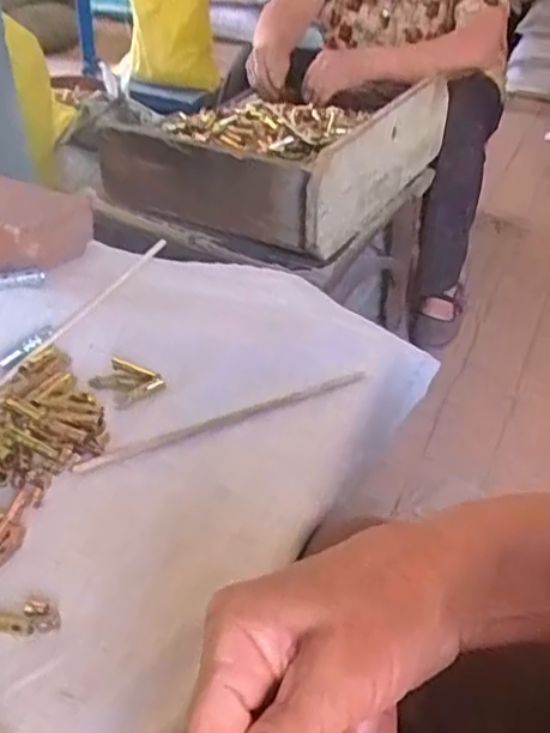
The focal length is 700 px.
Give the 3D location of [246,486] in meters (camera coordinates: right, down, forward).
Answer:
(-0.018, 0.077, 0.442)

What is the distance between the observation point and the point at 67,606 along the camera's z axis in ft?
1.240

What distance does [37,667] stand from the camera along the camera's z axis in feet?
1.148

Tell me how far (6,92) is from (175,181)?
23.1cm

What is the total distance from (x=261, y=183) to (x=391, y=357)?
0.425m

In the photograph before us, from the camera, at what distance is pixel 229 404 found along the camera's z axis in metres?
0.504

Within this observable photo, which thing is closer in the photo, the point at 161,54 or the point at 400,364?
the point at 400,364

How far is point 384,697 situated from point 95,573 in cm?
22.4

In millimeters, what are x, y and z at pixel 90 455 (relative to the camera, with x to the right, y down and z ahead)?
(-123, 60, 467)

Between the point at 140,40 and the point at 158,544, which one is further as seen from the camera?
the point at 140,40

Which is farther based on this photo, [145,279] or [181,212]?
[181,212]

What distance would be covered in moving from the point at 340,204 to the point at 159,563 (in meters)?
0.647

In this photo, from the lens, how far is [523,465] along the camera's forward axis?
1.277 metres

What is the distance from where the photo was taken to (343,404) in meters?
0.506

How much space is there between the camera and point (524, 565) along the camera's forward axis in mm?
271

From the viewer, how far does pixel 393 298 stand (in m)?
1.454

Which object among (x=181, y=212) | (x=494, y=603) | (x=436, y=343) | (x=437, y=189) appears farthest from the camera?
(x=436, y=343)

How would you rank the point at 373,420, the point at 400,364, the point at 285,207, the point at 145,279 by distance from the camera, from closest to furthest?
the point at 373,420, the point at 400,364, the point at 145,279, the point at 285,207

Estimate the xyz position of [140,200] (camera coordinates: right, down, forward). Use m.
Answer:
(-0.196, -0.243, 1.031)

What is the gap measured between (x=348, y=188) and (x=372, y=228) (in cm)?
12.4

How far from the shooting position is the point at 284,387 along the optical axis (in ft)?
1.684

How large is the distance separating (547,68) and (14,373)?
252.8cm

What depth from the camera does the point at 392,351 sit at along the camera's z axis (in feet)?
1.867
